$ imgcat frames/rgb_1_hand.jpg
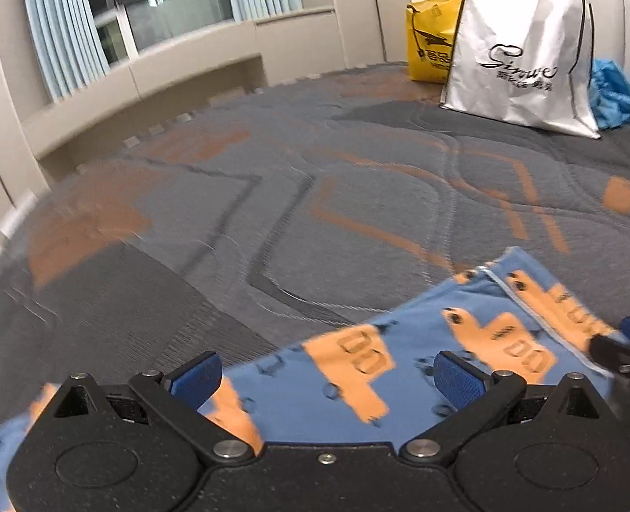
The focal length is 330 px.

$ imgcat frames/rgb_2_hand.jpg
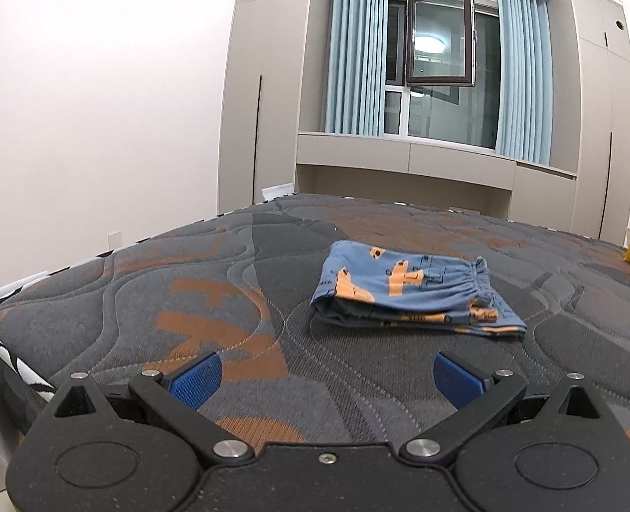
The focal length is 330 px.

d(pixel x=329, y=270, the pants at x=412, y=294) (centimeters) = 9
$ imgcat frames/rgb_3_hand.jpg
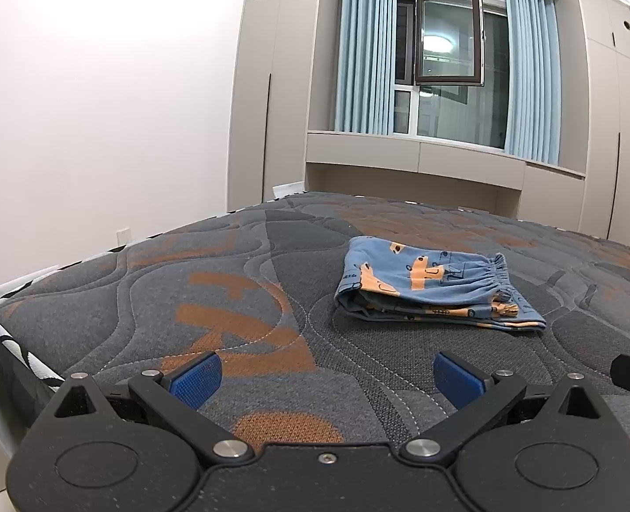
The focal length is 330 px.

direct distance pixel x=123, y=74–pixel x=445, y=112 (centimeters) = 233
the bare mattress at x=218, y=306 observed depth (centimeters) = 31
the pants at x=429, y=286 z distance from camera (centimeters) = 34
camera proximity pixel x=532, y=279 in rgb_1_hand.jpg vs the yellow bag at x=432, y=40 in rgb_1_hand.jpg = pixel x=532, y=279 in rgb_1_hand.jpg
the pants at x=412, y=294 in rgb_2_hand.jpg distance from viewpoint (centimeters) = 33
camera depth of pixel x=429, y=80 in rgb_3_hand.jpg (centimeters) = 212
